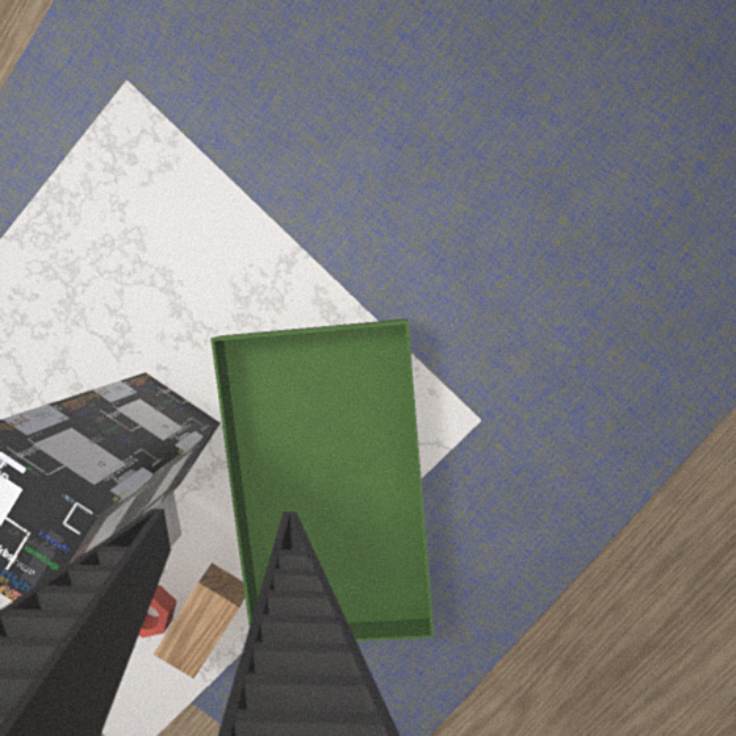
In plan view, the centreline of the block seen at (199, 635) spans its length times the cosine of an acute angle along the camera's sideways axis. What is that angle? 58°
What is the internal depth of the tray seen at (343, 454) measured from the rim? 0.025 meters
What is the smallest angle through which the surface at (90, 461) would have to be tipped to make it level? 90°
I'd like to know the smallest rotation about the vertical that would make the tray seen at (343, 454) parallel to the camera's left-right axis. 85°
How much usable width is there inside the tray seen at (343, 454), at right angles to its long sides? 0.163 meters
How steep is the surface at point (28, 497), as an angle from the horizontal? 0°
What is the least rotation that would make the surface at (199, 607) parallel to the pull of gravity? 90°
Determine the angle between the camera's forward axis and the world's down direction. 9°
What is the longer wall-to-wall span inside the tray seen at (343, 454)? 0.281 meters
